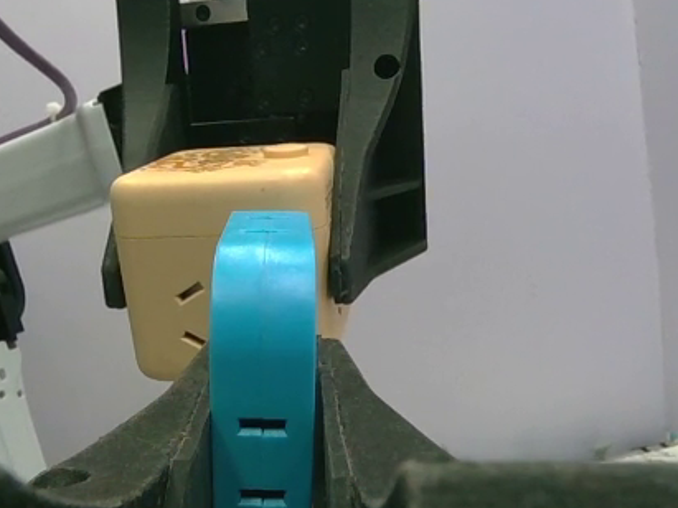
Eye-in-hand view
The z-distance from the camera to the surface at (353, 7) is 8.3 inches.
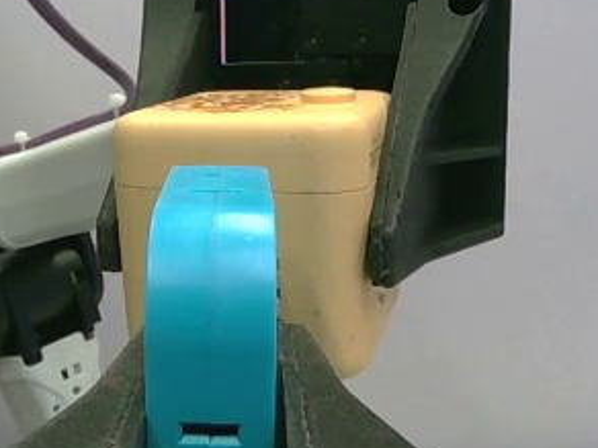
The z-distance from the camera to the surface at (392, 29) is 9.1 inches.
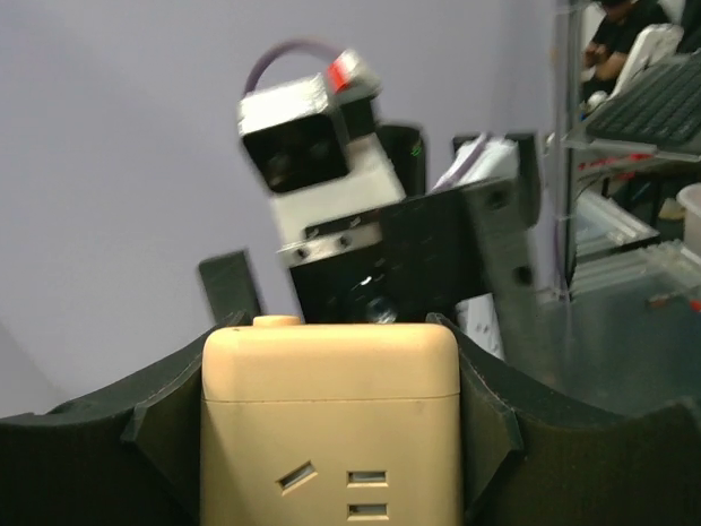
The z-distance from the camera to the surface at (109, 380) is 36.2 inches.
